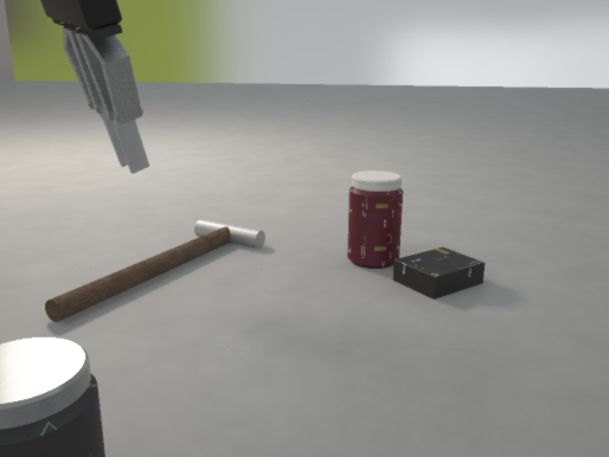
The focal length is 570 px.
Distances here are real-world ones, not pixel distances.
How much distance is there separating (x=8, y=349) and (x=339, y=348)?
11.99 inches

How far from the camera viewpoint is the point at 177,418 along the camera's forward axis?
0.454 metres

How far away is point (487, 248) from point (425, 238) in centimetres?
9.3

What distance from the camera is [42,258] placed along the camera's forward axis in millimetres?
791

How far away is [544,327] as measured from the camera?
1.972 feet

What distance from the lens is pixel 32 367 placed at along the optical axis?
0.318 metres

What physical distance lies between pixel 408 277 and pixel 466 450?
29.8 centimetres

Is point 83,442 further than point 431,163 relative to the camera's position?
No

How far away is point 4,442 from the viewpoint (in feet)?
0.945

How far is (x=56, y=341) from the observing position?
34.5cm

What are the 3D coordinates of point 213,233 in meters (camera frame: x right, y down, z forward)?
(-0.128, 0.007, 0.819)

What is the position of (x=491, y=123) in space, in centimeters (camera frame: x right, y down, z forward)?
(76.1, -42.7, 231.1)

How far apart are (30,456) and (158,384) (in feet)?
0.678

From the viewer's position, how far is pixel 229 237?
2.750ft

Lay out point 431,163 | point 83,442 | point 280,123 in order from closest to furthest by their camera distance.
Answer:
point 83,442 → point 431,163 → point 280,123

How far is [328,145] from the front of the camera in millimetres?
1745
